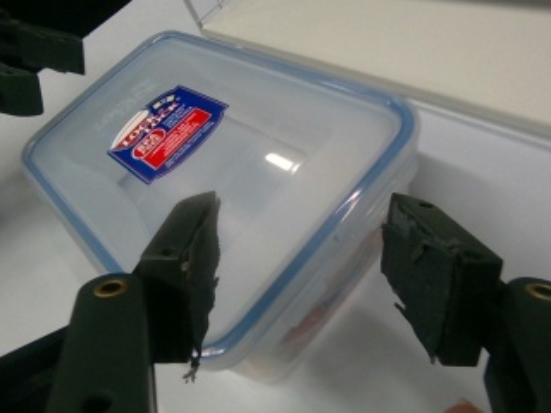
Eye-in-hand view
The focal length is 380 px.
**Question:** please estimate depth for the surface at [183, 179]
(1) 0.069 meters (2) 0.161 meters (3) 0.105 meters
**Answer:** (2) 0.161 meters

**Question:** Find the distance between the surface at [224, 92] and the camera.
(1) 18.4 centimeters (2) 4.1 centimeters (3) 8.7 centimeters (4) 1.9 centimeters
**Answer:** (1) 18.4 centimeters

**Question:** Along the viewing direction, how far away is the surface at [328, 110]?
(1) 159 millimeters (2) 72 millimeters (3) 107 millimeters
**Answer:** (1) 159 millimeters

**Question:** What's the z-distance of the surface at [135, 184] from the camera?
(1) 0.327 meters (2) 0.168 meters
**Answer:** (2) 0.168 meters

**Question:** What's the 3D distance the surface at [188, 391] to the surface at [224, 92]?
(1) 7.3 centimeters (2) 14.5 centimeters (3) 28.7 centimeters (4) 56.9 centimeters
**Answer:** (2) 14.5 centimeters

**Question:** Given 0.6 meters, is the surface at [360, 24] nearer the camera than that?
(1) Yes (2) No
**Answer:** (1) Yes

